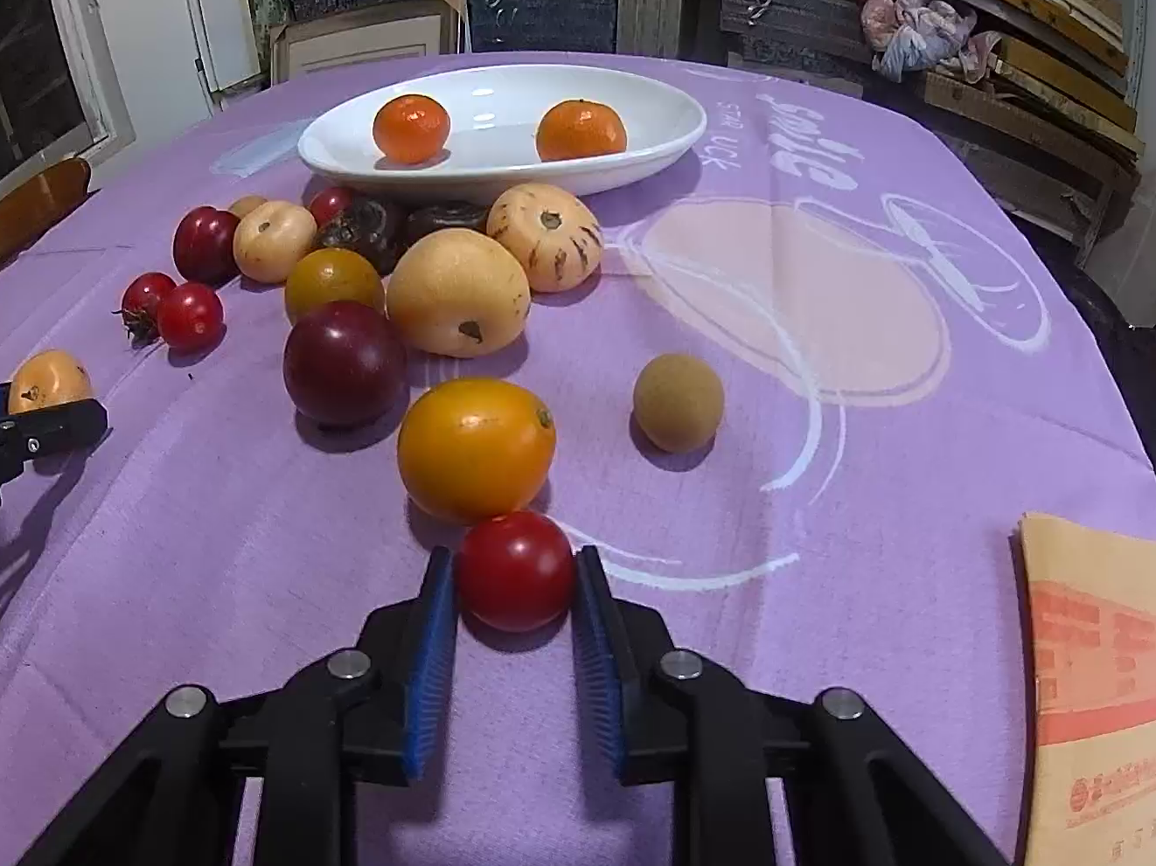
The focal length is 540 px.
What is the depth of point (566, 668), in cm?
11.9
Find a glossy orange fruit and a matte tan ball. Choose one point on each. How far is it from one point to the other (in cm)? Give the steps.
Glossy orange fruit: pixel (477, 448), depth ≈ 12.4 cm
Matte tan ball: pixel (678, 403), depth ≈ 14.7 cm
Offset across the image ≈ 5.6 cm
Depth offset = 14.7 − 12.4 = 2.3 cm
Straight-line distance = √(offset across the image² + depth offset²) = √(5.6² + 2.3²) = 6.1 cm
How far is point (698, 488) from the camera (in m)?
0.149
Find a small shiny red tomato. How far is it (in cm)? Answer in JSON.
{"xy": [515, 571], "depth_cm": 11.2}
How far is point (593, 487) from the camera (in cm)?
15.3
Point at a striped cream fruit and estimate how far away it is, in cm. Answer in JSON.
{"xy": [546, 235], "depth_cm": 19.4}
